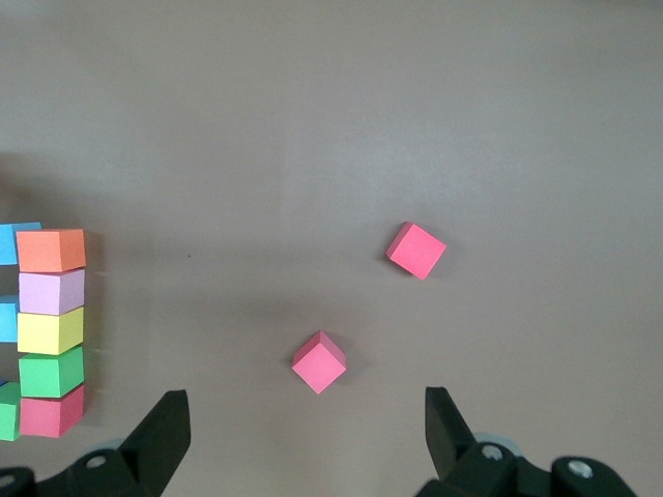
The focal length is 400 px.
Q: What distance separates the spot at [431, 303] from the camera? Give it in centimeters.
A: 65.2 centimeters
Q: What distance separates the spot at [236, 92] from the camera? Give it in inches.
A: 24.2 inches
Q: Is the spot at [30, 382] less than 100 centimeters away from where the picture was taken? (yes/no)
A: Yes
